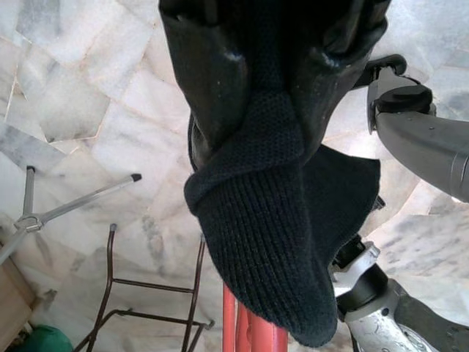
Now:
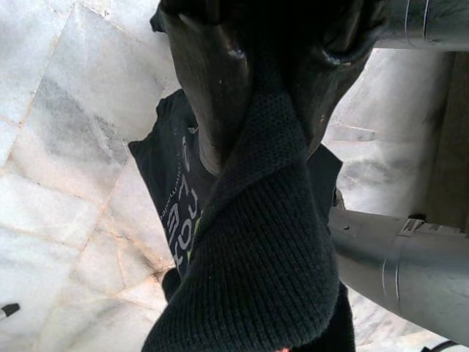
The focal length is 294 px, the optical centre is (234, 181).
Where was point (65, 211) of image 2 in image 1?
[180, 106]
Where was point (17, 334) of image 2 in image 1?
[139, 197]
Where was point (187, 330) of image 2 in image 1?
on the gripper
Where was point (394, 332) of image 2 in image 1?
[457, 272]
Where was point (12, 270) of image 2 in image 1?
[138, 148]
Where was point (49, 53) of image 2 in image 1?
out of view
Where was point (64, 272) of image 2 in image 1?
[174, 156]
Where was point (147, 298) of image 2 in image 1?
hidden
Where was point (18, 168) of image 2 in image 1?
[149, 64]
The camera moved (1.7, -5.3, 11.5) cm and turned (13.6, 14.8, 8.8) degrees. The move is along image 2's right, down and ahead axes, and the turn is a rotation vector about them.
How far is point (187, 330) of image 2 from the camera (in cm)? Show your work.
In image 1: it moves with the camera, so can't triangulate
Depth: about 5.8 cm
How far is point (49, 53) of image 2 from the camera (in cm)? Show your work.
In image 1: out of view, so can't triangulate
Depth: about 63.9 cm
